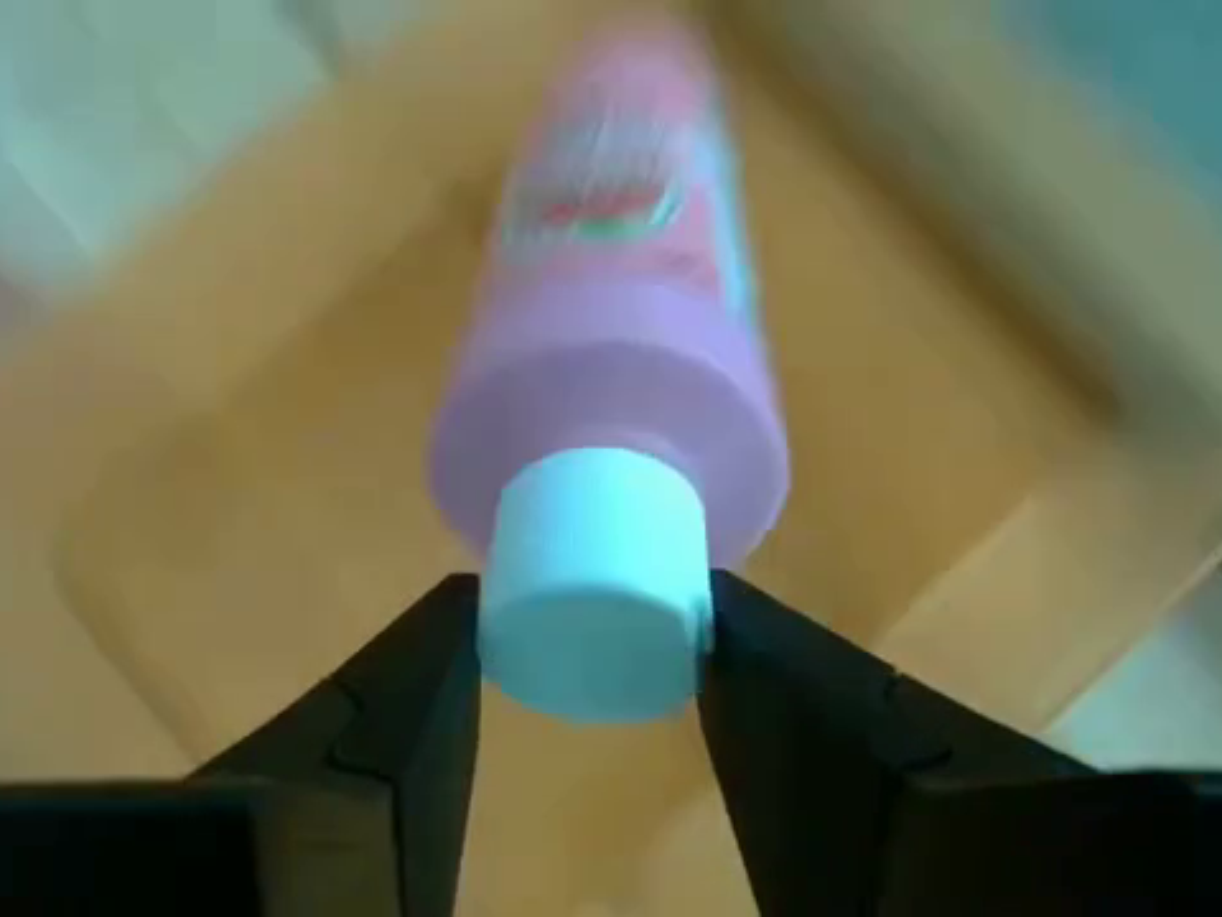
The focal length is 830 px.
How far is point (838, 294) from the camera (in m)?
0.223
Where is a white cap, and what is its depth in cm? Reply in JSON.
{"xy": [594, 594], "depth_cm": 8.5}
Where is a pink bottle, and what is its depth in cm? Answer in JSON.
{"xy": [612, 459], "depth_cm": 9.8}
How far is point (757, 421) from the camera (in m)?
0.106
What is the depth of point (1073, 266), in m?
0.188
